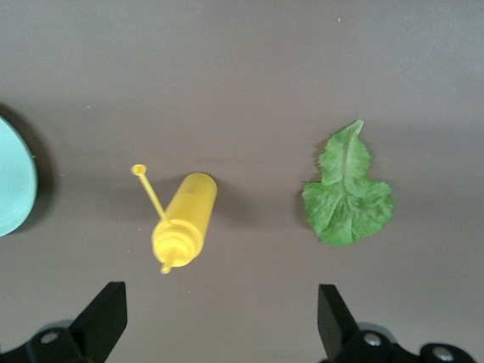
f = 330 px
What's the left-right separation from the fingertips to the leaf at column 349, row 206?
A. left: 14.9 centimeters
B. right: 14.9 centimeters
B.
Suppose you drive the end effector forward by 12 centimeters. Would you still come up short of the leaf at column 349, row 206?
A. No
B. Yes
B.
